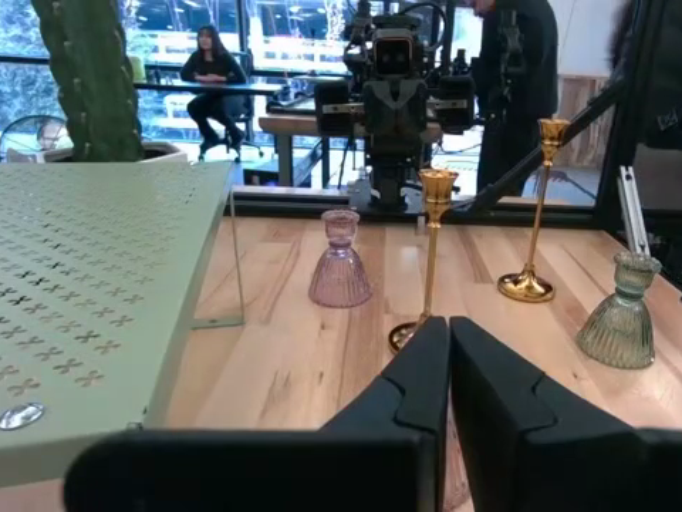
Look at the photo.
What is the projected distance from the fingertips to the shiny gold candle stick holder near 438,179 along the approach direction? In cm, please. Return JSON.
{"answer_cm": 28.0}
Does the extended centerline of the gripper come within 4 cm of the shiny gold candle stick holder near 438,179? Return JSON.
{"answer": true}
